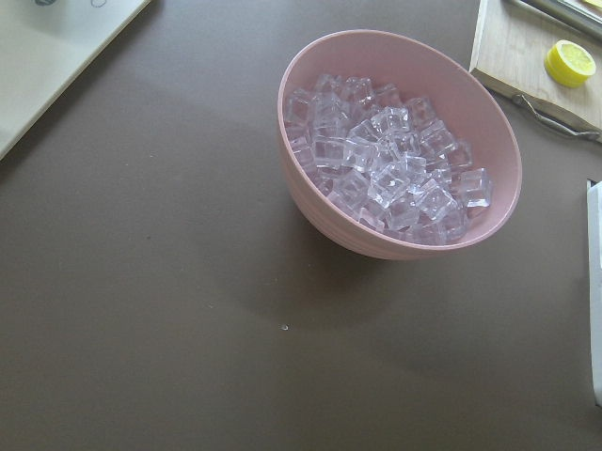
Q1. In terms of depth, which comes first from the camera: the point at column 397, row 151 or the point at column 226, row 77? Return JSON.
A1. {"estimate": "point at column 397, row 151"}

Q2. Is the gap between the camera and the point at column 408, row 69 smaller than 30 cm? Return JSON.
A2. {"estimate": false}

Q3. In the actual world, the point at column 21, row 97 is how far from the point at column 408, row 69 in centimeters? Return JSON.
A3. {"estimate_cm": 33}

